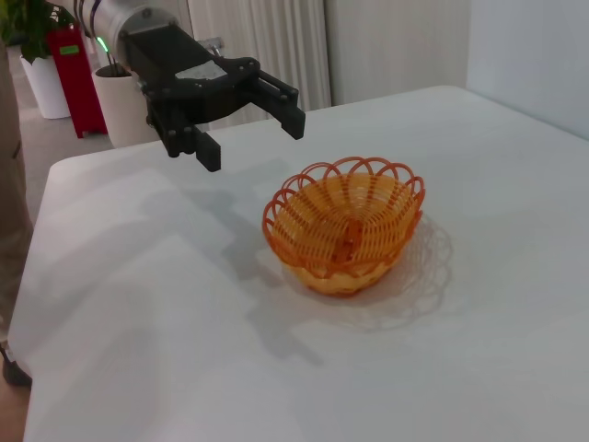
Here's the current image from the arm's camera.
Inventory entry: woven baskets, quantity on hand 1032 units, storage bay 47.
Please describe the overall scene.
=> An orange woven basket with a looped rim rests on a white table, and a dark robotic gripper is positioned above and to the left of it. In the background there are pale curtains or panels, light-coloured planters with greenery, and a red object.
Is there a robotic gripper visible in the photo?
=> Yes, a dark two-fingered gripper is visible in the upper left part of the photo.
From where this photo was taken, how far away is the spot at 490,345? (in millimetres) Leave out the unit.
=> 368
Can you tell how much farther the camera is from the spot at 45,115 than from the white planter near 111,106? (in millimetres) Leave out the unit.
=> 991
what depth is the spot at 405,329 at
(in millimetres) Leave out the unit.
=> 390
farther from camera: the spot at 398,63 or the spot at 420,340?
=> spot at 398,63
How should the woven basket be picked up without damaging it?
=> It should be grasped gently by its wall or rim with light force, so that the thin woven strands do not bend or break.
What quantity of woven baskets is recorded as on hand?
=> The recorded quantity on hand is 1032 units.
